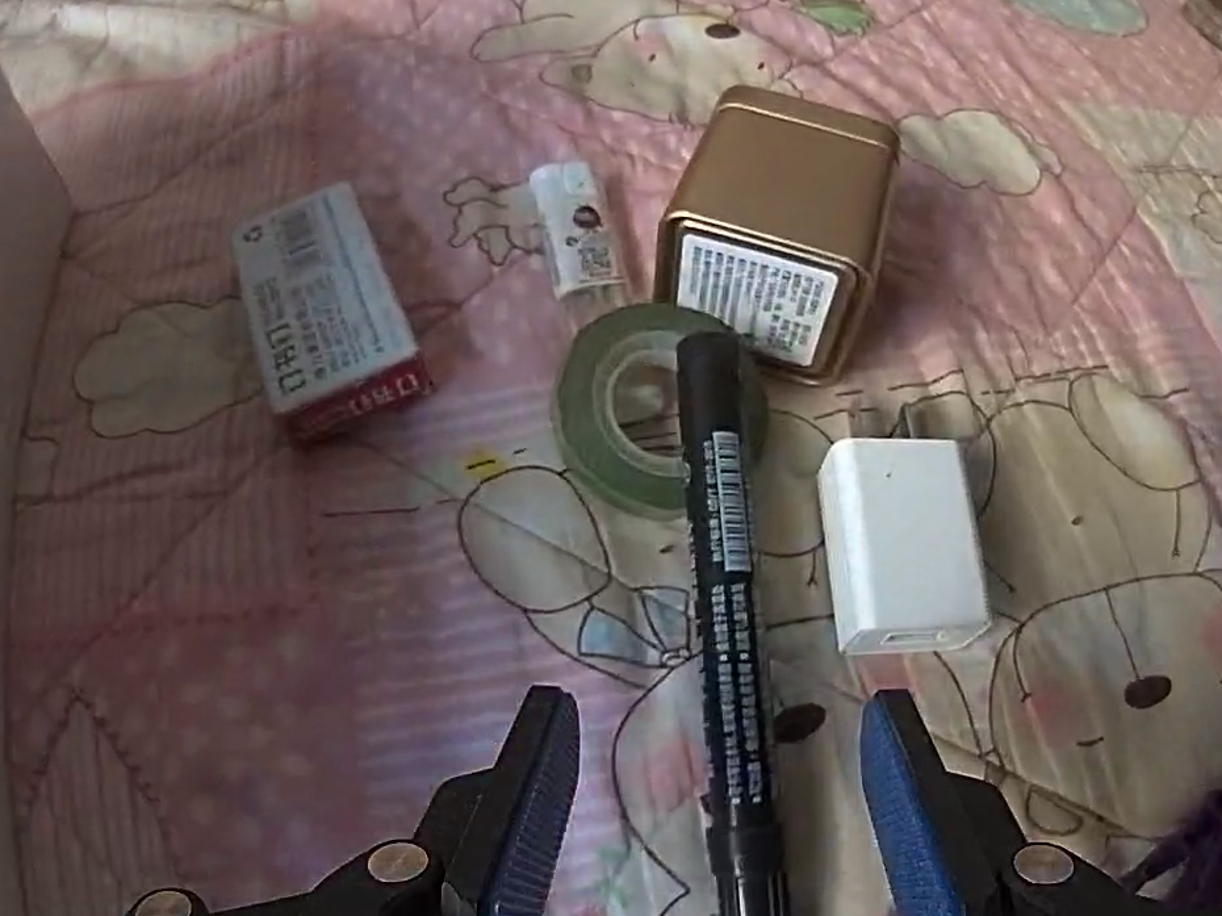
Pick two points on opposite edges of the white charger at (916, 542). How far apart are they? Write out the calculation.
True size ≈ 3.2 cm
Edge pixels: (826, 554), (977, 535)
Size in the image = √((977 − 826)² + (554 − 535)²) = 152 px
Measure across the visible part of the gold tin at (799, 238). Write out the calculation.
True size ≈ 4.6 cm
Edge pixels: (671, 199), (880, 264)
Size in the image = √((880 − 671)² + (264 − 199)²) = 219 px
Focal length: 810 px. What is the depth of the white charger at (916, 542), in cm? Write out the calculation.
Depth = focal length × true size / size in the image = 810 × 3.2 / 152 = 17.1 cm
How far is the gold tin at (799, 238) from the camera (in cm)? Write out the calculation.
Depth = focal length × true size / size in the image = 810 × 4.6 / 219 = 17.0 cm
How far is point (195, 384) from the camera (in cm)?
17.7
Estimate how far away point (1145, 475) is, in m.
0.198
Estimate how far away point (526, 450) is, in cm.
18.0
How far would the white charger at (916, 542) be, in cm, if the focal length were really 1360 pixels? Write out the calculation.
Depth = focal length × true size / size in the image = 1360 × 3.2 / 152 = 28.6 cm
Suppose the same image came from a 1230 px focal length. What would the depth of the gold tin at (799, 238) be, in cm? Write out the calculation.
Depth = focal length × true size / size in the image = 1230 × 4.6 / 219 = 25.8 cm
